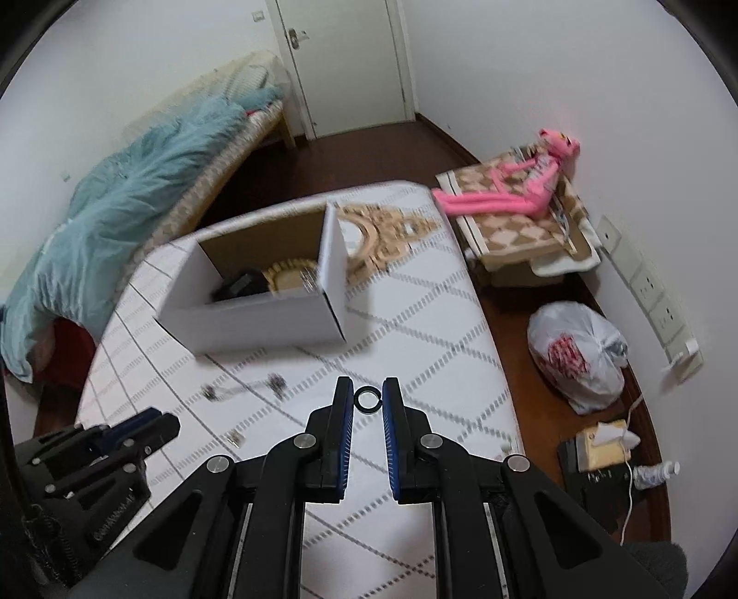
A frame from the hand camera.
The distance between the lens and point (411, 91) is 1.762 m.
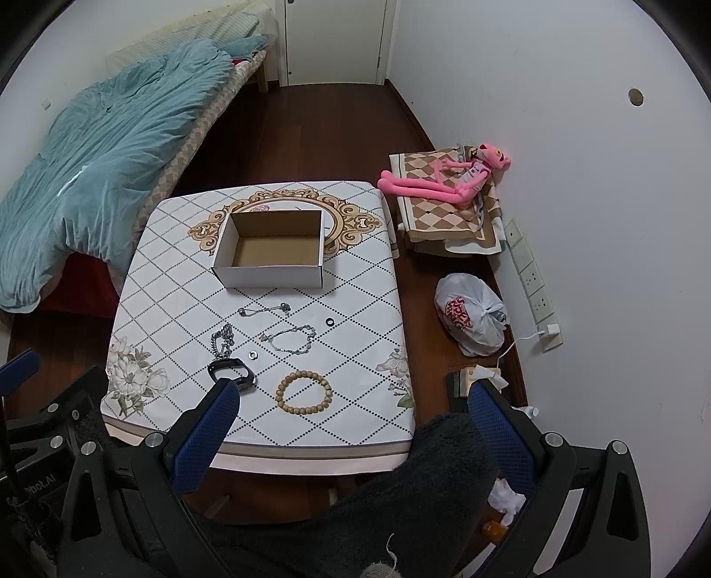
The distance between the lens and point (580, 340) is 0.529 m.
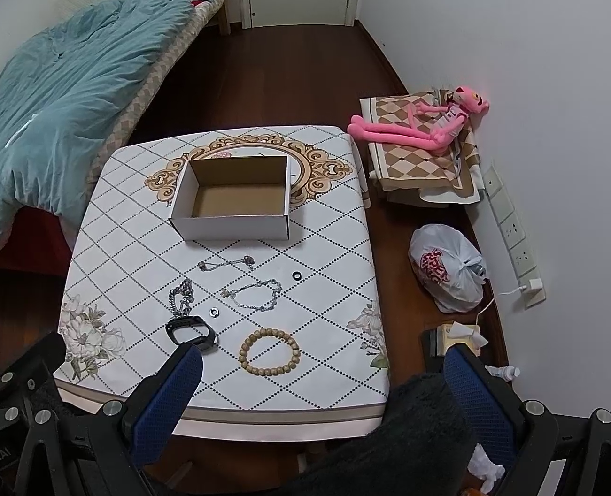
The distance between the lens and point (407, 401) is 0.340 m.
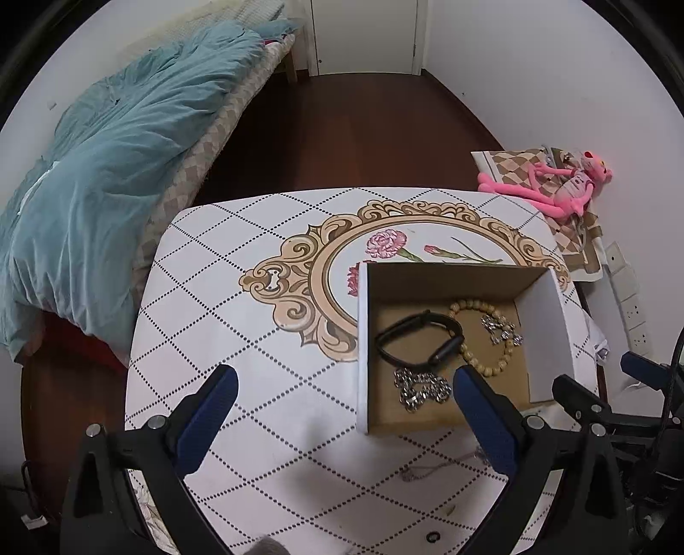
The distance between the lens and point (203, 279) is 0.272 m.
